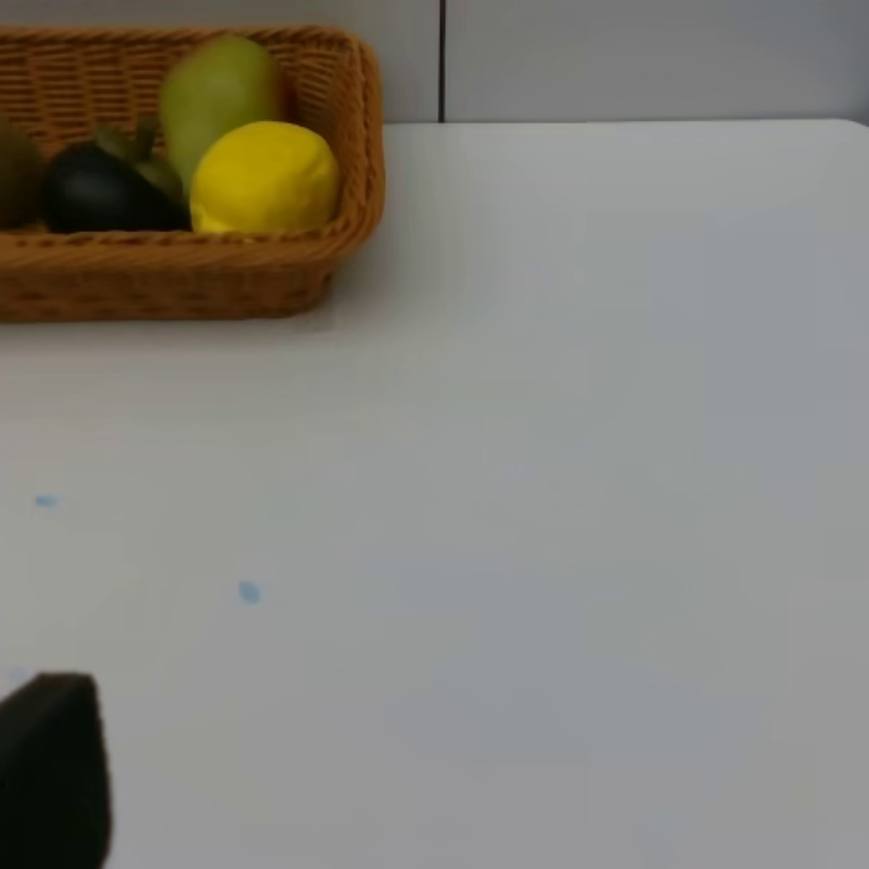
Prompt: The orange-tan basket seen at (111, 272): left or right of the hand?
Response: Left

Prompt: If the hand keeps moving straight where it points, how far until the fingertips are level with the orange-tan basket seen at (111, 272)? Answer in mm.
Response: 376 mm

